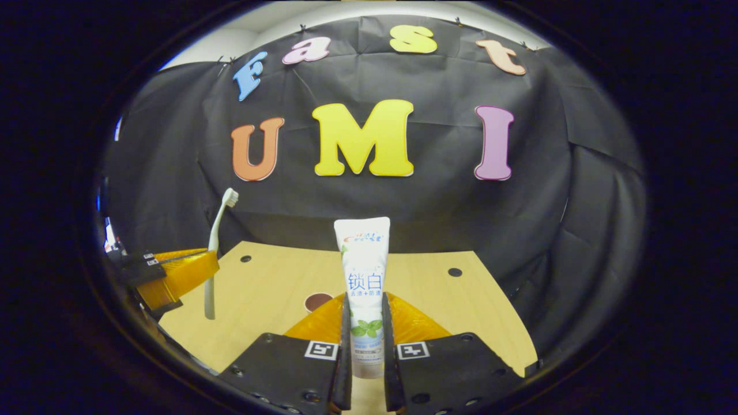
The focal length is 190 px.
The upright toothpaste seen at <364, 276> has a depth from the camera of 122 mm.
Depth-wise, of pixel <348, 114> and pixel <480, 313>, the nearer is pixel <480, 313>.
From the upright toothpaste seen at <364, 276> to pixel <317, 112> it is 676 mm.
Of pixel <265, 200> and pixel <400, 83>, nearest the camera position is pixel <400, 83>.
